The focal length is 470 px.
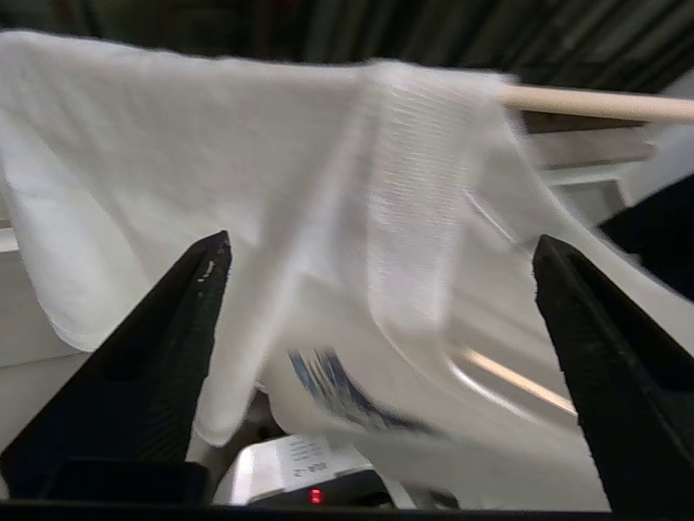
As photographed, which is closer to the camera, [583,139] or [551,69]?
[551,69]

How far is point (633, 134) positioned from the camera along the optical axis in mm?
1378

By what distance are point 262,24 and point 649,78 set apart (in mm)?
969

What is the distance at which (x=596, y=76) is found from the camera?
1081mm

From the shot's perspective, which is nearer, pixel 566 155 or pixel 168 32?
pixel 168 32

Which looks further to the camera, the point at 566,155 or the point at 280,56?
the point at 566,155

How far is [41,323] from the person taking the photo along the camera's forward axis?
111.5cm

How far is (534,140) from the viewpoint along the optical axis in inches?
49.97

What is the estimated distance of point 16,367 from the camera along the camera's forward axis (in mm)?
1079

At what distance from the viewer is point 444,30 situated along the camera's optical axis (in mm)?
830

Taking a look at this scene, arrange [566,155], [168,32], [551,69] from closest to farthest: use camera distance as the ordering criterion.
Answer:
[168,32]
[551,69]
[566,155]

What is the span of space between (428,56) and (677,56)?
2.099 ft

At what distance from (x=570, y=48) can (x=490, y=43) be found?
0.197 m

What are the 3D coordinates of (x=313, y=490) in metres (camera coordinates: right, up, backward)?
(-0.067, -0.454, -0.920)

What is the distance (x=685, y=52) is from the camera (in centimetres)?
107.6

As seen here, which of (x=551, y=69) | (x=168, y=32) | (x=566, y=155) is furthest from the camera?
(x=566, y=155)

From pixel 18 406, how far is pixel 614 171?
1.745 m

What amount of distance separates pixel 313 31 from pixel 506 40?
0.375 m

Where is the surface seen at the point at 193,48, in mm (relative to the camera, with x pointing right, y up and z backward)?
(-250, 344, -763)

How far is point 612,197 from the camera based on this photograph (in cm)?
156.3

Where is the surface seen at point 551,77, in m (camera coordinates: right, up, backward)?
(0.457, 0.409, -1.057)

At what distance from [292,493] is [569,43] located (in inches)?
41.22

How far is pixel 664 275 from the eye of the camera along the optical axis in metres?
0.762
